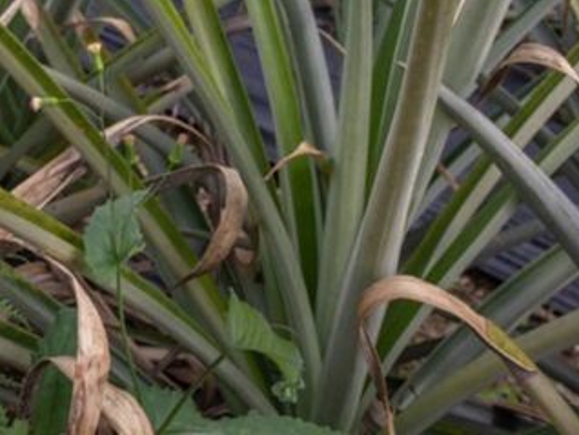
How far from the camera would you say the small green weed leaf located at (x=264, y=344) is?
127.5cm

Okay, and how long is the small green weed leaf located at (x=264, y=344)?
7.4cm

